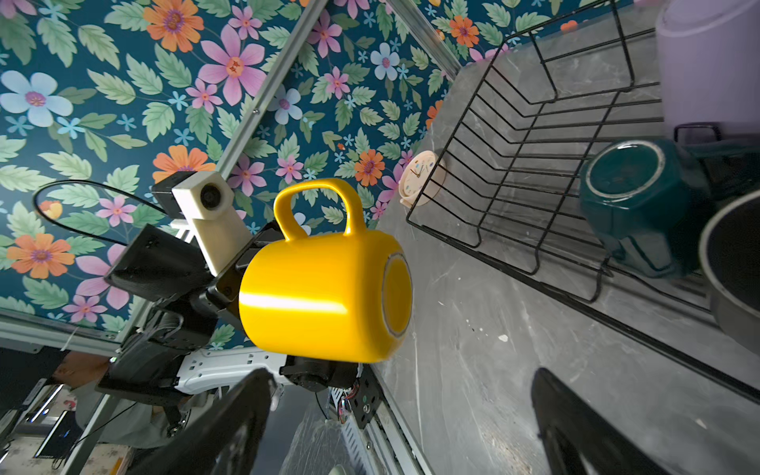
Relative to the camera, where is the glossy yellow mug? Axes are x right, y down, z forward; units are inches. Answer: (-1.6, 1.3, 6.0)
